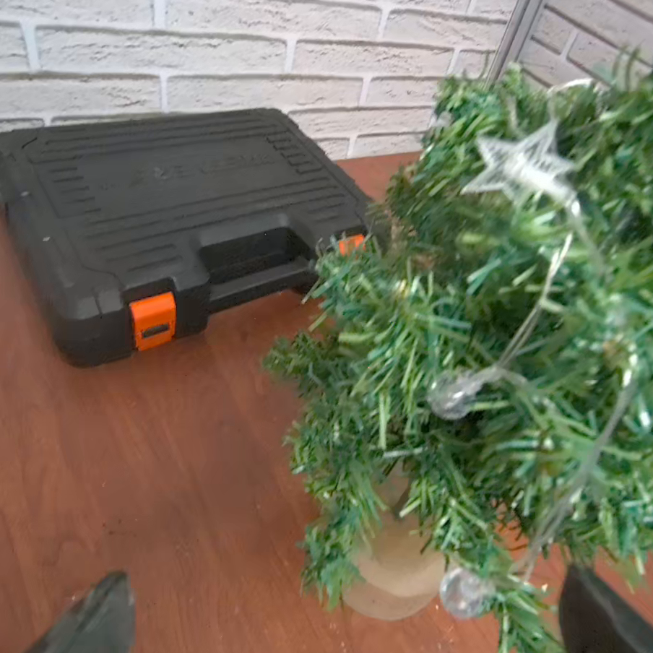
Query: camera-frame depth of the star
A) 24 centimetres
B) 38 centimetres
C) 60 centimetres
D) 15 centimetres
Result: D) 15 centimetres
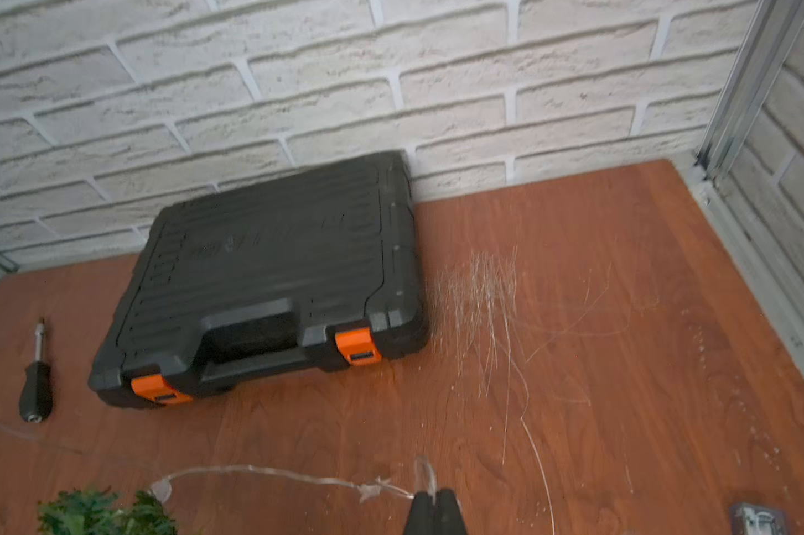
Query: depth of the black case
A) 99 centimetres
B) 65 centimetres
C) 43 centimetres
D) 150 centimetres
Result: C) 43 centimetres
